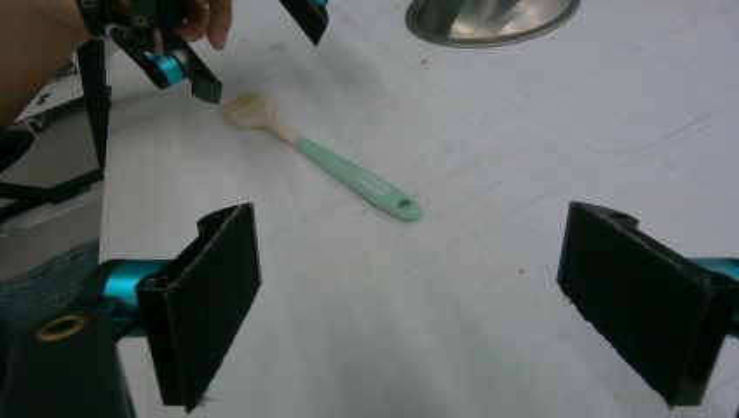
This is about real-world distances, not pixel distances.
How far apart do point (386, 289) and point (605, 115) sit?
16.7 cm

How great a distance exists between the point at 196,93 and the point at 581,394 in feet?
0.722

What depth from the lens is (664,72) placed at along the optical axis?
236 millimetres

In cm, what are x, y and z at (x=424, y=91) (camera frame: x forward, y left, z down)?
(27.3, -3.9, -8.4)

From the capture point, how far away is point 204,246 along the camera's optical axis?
7.5cm

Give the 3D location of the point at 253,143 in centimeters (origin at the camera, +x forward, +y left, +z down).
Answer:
(27.5, 8.4, -4.7)

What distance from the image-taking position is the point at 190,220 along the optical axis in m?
0.235

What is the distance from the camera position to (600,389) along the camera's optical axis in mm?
134

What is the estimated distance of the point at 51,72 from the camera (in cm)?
31.2

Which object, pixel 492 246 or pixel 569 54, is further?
pixel 569 54

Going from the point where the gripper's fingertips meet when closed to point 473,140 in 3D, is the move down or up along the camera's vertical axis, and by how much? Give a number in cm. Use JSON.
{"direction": "up", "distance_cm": 4.8}

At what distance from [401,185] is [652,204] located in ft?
0.403

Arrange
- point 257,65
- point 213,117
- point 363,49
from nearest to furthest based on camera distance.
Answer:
point 213,117 → point 363,49 → point 257,65

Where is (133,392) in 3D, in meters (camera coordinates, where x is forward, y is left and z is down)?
(0.169, 0.106, 0.083)

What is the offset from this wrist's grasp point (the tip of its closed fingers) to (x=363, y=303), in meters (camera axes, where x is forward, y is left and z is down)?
(0.062, 0.012, 0.038)

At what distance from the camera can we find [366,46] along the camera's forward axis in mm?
336

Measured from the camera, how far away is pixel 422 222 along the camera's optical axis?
199 millimetres

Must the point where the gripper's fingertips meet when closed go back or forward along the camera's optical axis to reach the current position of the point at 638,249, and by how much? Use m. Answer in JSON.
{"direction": "back", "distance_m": 0.038}

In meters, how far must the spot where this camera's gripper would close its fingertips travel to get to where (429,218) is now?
0.090

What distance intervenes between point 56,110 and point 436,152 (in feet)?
7.631

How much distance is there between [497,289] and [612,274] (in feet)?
0.286

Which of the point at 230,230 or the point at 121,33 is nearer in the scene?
the point at 230,230

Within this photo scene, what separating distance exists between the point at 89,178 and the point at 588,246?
1671 mm

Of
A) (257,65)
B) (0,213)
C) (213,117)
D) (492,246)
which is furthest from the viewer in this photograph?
(0,213)

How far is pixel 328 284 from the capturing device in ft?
0.609

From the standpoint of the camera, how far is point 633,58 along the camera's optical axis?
251 mm

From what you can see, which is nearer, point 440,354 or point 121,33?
point 440,354
